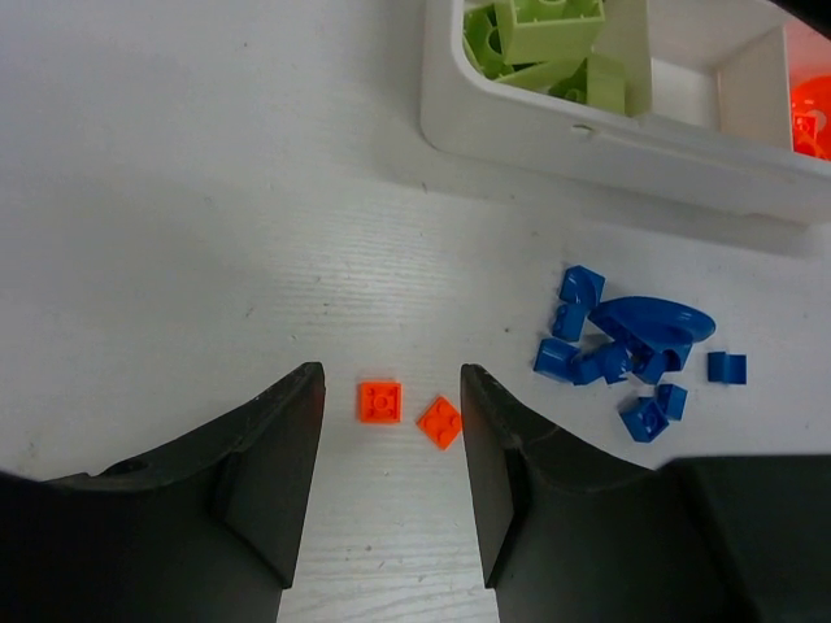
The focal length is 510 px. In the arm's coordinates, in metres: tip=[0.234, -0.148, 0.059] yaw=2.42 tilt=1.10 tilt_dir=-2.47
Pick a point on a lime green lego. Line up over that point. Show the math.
Lime green lego: pixel (540, 31)
Going straight down, the gripper lands at: (358, 383)
Offset right in the picture ~ 0.045 m
Offset up in the picture ~ 0.114 m
Picture right, in the arm's axes = (cos(yaw), sin(yaw)) = (cos(2.42), sin(2.42)) = (-0.751, 0.661)
Picture up, in the arm's axes = (-sin(yaw), cos(yaw)) = (-0.661, -0.751)
Move = offset right * picture right + offset up * picture up = 0.045 * (-0.751, 0.661) + 0.114 * (-0.661, -0.751) = (-0.109, -0.056) m
Target = tip + move = (0.234, -0.148) + (-0.109, -0.056) = (0.125, -0.204) m
Distance to move = sqrt((-0.109)**2 + (-0.056)**2) = 0.123 m
Lined up to begin with (within 0.02 m)? 0.123 >= 0.02, so no
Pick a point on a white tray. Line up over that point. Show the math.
White tray: pixel (703, 139)
Going straight down, the gripper lands at: (358, 383)
Offset right in the picture ~ 0.119 m
Offset up in the picture ~ 0.092 m
Picture right, in the arm's axes = (cos(yaw), sin(yaw)) = (cos(2.42), sin(2.42)) = (-0.751, 0.661)
Picture up, in the arm's axes = (-sin(yaw), cos(yaw)) = (-0.661, -0.751)
Move = offset right * picture right + offset up * picture up = 0.119 * (-0.751, 0.661) + 0.092 * (-0.661, -0.751) = (-0.150, 0.010) m
Target = tip + move = (0.234, -0.148) + (-0.150, 0.010) = (0.084, -0.138) m
Distance to move = sqrt((-0.150)**2 + 0.010**2) = 0.150 m
Lined up to begin with (within 0.02 m)? 0.150 >= 0.02, so no
